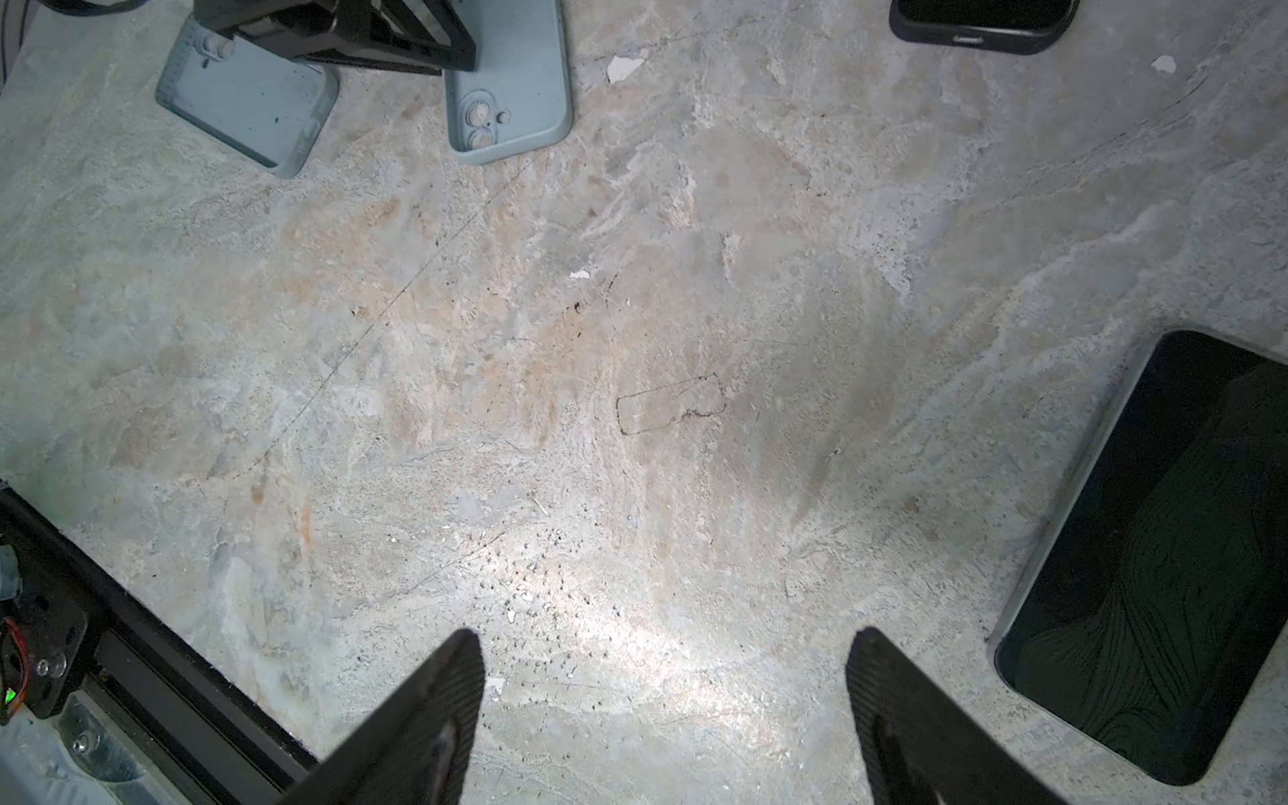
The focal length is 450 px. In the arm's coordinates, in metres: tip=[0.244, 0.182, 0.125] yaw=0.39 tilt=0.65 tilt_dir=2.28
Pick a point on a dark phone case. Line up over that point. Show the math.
Dark phone case: at (1003, 40)
Where the gripper would land: (717, 552)
Error right in the picture ~ 0.134 m
Error up in the picture ~ 0.212 m
Picture right, in the arm's axes = (cos(yaw), sin(yaw)) = (cos(0.39), sin(0.39)) = (0.925, 0.380)
Picture up, in the arm's axes = (-sin(yaw), cos(yaw)) = (-0.380, 0.925)
Move = error right * picture right + error up * picture up = 0.134 * (0.925, 0.380) + 0.212 * (-0.380, 0.925) = (0.043, 0.247) m
Goal = tip + move = (0.244, 0.182) + (0.043, 0.247) = (0.287, 0.429) m
Length of the move = sqrt(0.043**2 + 0.247**2) = 0.251 m
Lined up to begin with (within 0.02 m)? 0.251 >= 0.02, so no
